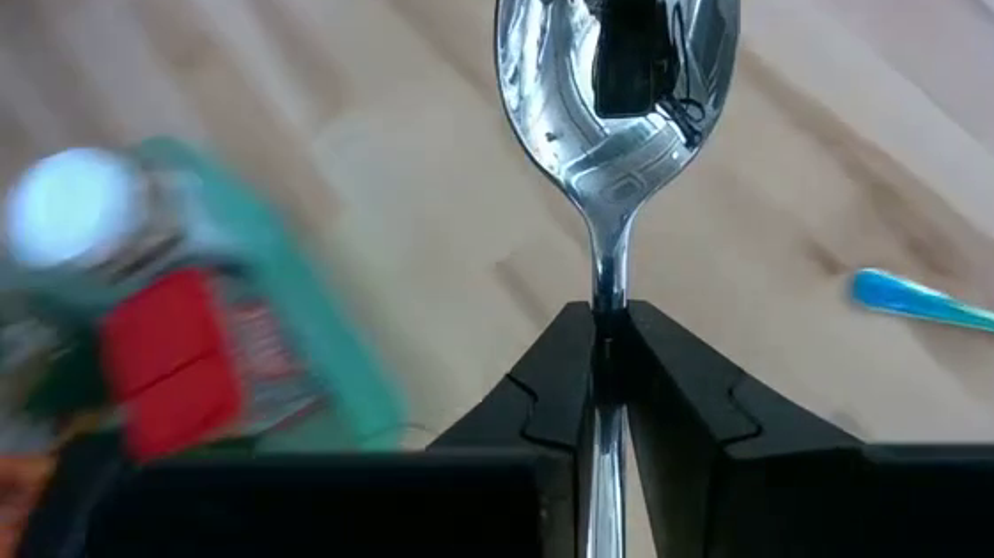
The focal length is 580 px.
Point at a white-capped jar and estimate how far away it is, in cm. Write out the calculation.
Location: (71, 209)
Opposite edges: (87, 272), (103, 149)
Apparent span = √((103 − 87)² + (272 − 149)²) = 124 px
Physical span ≈ 4.8 cm
Distance = focal length × physical span / apparent span = 580 × 4.8 / 124 = 22.5 cm
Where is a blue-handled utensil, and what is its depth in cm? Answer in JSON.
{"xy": [984, 319], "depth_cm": 27.0}
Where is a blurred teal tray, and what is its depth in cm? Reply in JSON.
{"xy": [282, 303], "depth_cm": 25.2}
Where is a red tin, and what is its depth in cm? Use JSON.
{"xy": [169, 355], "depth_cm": 22.6}
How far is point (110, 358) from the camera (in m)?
0.250
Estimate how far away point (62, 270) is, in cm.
21.8
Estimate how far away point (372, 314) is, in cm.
30.9
